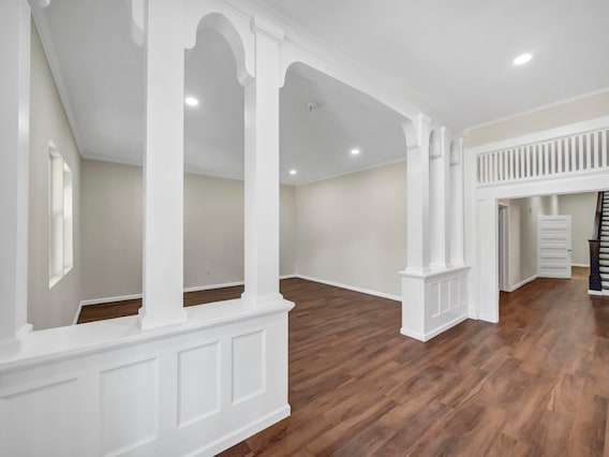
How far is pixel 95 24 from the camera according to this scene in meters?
1.71

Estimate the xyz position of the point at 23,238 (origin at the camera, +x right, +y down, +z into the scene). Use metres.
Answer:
(-1.24, 0.04, 1.07)

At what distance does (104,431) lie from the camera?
3.92ft

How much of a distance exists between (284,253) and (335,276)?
1710 millimetres

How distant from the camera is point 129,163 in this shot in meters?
5.02

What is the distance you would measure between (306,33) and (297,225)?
5.86 m

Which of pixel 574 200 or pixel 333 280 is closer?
pixel 333 280

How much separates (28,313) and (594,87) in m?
5.57

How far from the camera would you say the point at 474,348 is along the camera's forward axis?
3.00 metres

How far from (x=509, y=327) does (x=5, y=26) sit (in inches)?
205

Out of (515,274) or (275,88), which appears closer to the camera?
(275,88)

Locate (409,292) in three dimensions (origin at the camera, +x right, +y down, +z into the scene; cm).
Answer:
(128, 79, 329)

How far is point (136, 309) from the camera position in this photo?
437 centimetres

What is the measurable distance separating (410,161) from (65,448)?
374 cm

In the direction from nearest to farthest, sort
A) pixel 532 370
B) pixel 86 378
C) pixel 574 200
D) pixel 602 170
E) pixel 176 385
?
pixel 86 378 → pixel 176 385 → pixel 532 370 → pixel 602 170 → pixel 574 200

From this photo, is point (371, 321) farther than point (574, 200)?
No

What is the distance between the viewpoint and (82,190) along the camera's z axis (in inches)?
177

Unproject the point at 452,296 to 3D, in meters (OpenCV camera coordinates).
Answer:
(2.03, 0.94, 3.68)

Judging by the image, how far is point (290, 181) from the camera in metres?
7.29

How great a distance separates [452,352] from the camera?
2.89 meters

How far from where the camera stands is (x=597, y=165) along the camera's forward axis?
3.05 m

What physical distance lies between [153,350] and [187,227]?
4841 millimetres

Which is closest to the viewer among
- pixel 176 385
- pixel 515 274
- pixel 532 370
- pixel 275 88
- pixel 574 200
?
pixel 176 385
